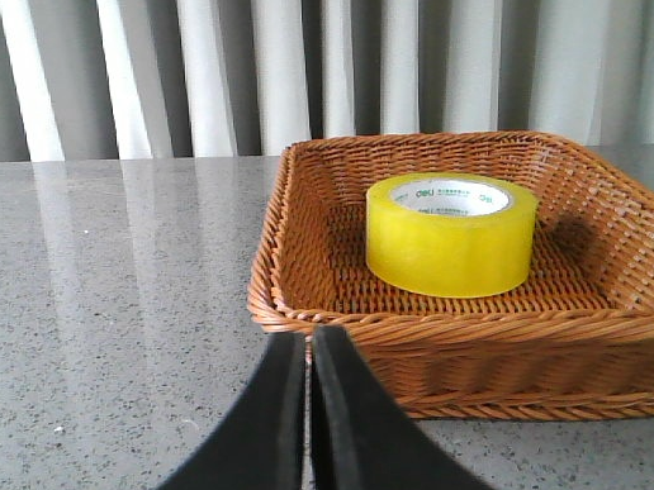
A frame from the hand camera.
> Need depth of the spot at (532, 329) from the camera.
25.8cm.
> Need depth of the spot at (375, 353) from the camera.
27.1cm.
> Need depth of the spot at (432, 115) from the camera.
77.3cm.
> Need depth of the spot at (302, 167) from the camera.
51.9cm.
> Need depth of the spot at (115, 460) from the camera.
29.2cm.
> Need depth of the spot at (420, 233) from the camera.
38.5cm.
